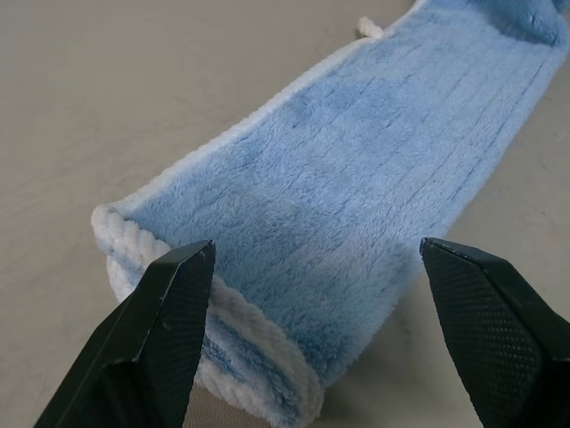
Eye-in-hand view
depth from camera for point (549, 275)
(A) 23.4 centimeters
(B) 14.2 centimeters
B
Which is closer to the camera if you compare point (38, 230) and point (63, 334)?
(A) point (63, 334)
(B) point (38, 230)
A
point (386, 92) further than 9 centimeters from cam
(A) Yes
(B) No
A
